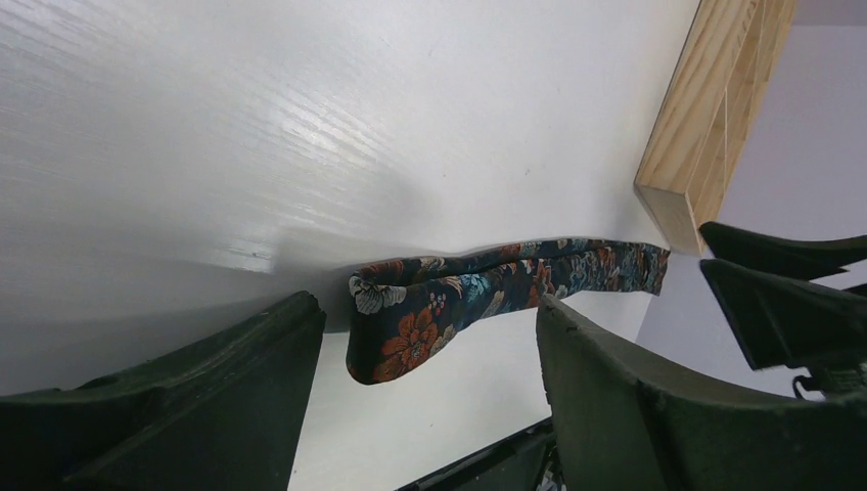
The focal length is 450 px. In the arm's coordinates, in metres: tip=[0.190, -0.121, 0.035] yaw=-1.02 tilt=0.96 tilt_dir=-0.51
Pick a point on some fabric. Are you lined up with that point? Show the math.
Fabric: at (419, 296)
Spot straight below the gripper: (399, 287)
Gap right in the picture: about 0.009 m
Gap up in the picture: about -0.008 m
Picture right, in the arm's axes = (cos(yaw), sin(yaw)) = (cos(-1.02), sin(-1.02)) = (0.523, -0.852)
Picture up, in the arm's axes = (-sin(yaw), cos(yaw)) = (0.852, 0.523)
Move = gap right * picture right + gap up * picture up = 0.009 * (0.523, -0.852) + (-0.008) * (0.852, 0.523) = (-0.002, -0.012) m
New position = tip + move = (0.190, -0.121) + (-0.002, -0.012) = (0.188, -0.133) m
Distance to move = sqrt((-0.002)^2 + (-0.012)^2) = 0.012 m
Lined up (within 0.02 m)? 0.012 < 0.02, so yes
